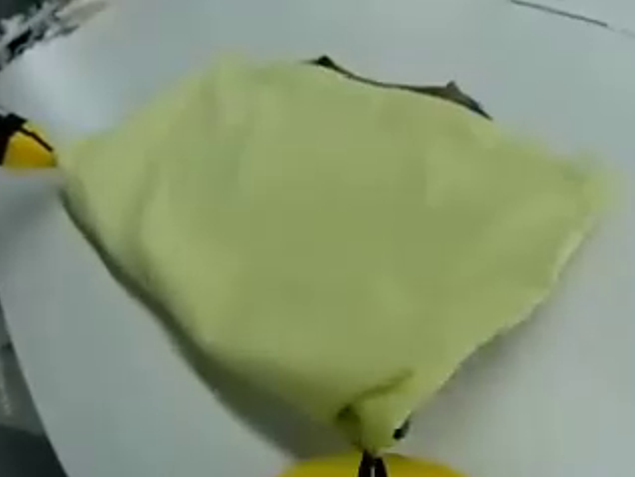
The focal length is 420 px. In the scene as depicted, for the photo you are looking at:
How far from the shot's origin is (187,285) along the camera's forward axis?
192 millimetres

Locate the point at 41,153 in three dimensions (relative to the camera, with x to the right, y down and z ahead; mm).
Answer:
(-235, -75, 298)

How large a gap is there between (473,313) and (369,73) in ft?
0.783

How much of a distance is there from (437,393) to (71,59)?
92.2 centimetres

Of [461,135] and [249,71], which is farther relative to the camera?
[249,71]

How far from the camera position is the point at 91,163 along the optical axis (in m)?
0.297

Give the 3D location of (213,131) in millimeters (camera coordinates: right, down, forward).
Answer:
(-77, -78, 296)

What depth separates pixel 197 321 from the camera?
0.177 metres

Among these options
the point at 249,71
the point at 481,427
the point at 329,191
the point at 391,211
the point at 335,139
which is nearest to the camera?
the point at 481,427

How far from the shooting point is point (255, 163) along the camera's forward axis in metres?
0.252

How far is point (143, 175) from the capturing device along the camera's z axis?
275mm

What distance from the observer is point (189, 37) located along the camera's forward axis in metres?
0.528

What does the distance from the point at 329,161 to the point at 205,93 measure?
0.175 m

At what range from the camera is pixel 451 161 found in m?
0.212

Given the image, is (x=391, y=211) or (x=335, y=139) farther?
(x=335, y=139)

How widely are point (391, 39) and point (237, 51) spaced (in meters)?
0.170

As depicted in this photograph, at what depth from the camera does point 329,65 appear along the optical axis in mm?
334

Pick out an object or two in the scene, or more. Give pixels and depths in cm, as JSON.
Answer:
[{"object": "dark template", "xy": [413, 89], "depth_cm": 28.2}, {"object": "garment", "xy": [323, 219], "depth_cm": 20.5}]
